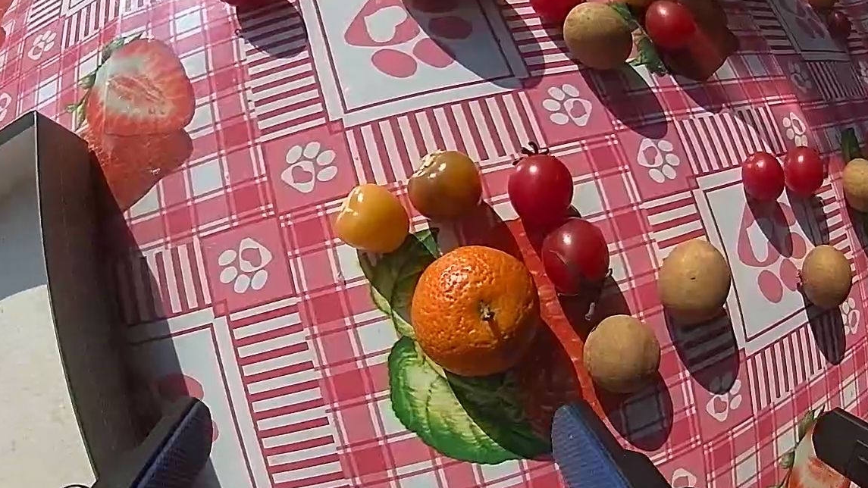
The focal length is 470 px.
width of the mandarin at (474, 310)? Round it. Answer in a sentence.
My estimate is 4 cm.
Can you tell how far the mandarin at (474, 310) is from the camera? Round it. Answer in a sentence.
It's about 12 cm away.
